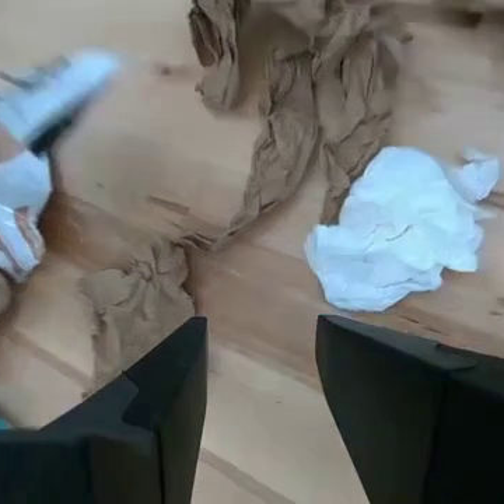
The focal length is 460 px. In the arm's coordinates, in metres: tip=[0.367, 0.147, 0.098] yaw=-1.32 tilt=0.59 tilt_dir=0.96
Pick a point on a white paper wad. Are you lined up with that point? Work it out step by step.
White paper wad: at (399, 223)
Spot straight below the gripper: (336, 312)
Gap right in the image ≈ 0.028 m
Gap up in the image ≈ 0.036 m
Image right, in the arm's axes = (cos(yaw), sin(yaw)) = (cos(-1.32), sin(-1.32)) = (0.248, -0.969)
Image up, in the arm's axes = (-sin(yaw), cos(yaw)) = (0.969, 0.248)
Move = gap right × image right + gap up × image up = 0.028 × (0.248, -0.969) + 0.036 × (0.969, 0.248) = (0.042, -0.018) m
New position = tip + move = (0.367, 0.147) + (0.042, -0.018) = (0.409, 0.129) m
Distance to move = √(0.042² + (-0.018)²) = 0.046 m
Lined up (within 0.02 m)? 0.046 ≥ 0.02, so no
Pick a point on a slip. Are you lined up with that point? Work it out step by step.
Slip: at (58, 86)
Spot straight below the gripper: (336, 312)
Gap right in the image ≈ -0.096 m
Gap up in the image ≈ 0.092 m
Image right, in the arm's axes = (cos(yaw), sin(yaw)) = (cos(-1.32), sin(-1.32)) = (0.248, -0.969)
Image up, in the arm's axes = (-sin(yaw), cos(yaw)) = (0.969, 0.248)
Move = gap right × image right + gap up × image up = -0.096 × (0.248, -0.969) + 0.092 × (0.969, 0.248) = (0.065, 0.116) m
New position = tip + move = (0.367, 0.147) + (0.065, 0.116) = (0.432, 0.263) m
Distance to move = √(0.065² + 0.116²) = 0.133 m
Lined up (within 0.02 m)? 0.133 ≥ 0.02, so no
